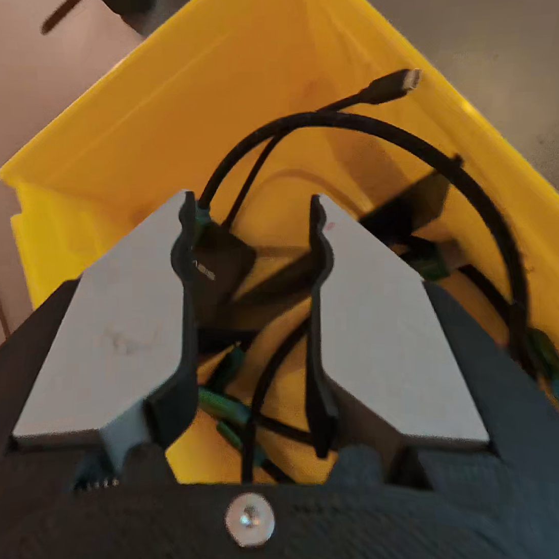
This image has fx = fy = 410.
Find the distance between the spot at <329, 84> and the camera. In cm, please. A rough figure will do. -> The depth is 27cm.
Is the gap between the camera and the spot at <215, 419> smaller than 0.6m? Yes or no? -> Yes
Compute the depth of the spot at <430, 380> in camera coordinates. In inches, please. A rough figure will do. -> 3in, roughly.
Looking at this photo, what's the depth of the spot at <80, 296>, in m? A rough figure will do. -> 0.09m.
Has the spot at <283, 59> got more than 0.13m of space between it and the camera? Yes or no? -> Yes
